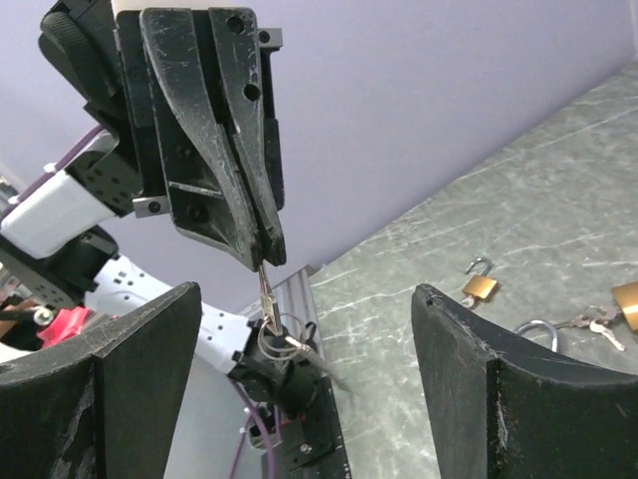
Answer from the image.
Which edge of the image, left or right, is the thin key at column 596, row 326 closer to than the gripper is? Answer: right
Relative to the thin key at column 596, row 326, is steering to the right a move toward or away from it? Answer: toward
